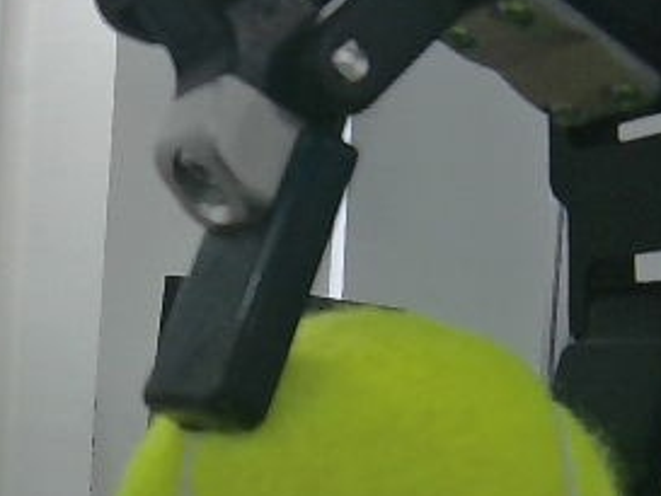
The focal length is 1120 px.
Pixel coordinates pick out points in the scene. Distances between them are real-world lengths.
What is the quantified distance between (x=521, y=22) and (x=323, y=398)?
6.6 centimetres

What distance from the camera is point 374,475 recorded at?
4.92 inches

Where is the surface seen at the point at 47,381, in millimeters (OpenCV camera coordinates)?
(-653, 304, 2536)

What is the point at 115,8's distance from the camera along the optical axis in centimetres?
14.3

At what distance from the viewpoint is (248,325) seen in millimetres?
130

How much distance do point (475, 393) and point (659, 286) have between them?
6.0 centimetres

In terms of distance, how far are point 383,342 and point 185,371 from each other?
25mm

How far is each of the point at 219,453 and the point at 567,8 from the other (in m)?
0.078

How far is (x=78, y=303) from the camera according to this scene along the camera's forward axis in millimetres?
2508

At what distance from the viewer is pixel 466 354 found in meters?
0.140

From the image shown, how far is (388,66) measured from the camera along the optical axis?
0.145 m

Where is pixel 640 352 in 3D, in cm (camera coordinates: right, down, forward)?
(4.8, 1.7, 18.2)

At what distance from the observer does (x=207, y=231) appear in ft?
0.474

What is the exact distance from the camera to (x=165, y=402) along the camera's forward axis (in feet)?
0.443

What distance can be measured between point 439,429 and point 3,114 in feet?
8.865

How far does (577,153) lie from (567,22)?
0.113 feet

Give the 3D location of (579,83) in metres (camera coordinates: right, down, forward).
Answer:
(0.036, -0.024, 0.177)

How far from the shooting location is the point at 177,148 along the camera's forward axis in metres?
0.138
